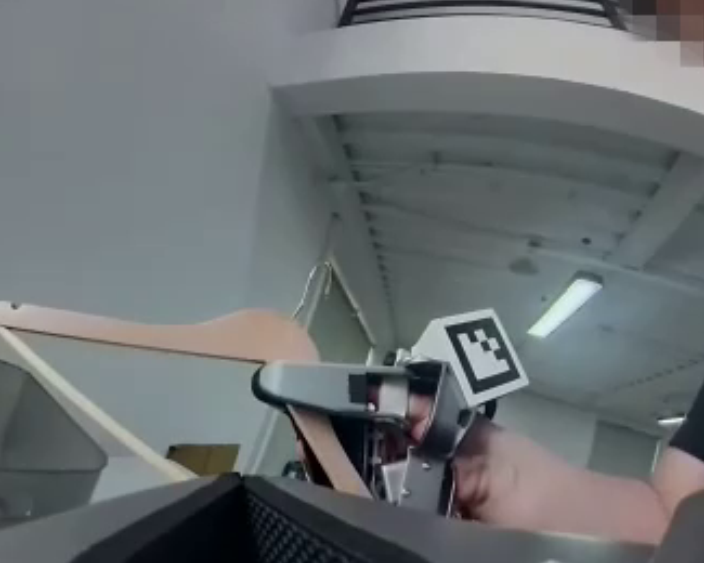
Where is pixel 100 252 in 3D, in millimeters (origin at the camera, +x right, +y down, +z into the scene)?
(-701, -103, 746)

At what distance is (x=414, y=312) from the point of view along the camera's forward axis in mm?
4653

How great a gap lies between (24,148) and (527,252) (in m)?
3.08

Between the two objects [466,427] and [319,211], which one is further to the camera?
[319,211]

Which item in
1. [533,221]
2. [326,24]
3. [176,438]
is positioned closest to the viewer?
[176,438]

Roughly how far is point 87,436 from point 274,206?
5.021 ft

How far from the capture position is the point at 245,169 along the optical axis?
140.2 cm

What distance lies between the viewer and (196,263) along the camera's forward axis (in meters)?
1.16

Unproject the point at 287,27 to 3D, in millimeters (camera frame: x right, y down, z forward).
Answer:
(-254, -1391, 1555)

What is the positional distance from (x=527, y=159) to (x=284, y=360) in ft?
6.95

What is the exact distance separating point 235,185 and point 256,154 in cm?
23.0

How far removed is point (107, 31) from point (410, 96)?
1182 mm

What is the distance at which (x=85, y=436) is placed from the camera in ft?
0.89

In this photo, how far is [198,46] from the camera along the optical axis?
1001 mm

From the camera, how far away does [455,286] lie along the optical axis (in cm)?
361.9

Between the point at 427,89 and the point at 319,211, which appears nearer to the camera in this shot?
the point at 427,89

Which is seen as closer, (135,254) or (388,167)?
(135,254)

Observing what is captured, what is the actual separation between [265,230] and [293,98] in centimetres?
68.3

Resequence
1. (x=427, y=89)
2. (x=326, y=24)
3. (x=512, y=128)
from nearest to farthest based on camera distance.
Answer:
(x=427, y=89), (x=512, y=128), (x=326, y=24)

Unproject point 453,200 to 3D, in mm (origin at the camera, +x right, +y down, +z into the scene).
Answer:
(736, -576, 2425)

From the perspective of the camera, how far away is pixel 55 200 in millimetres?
592

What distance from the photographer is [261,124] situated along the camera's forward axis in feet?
4.80

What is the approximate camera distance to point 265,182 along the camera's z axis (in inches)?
61.72
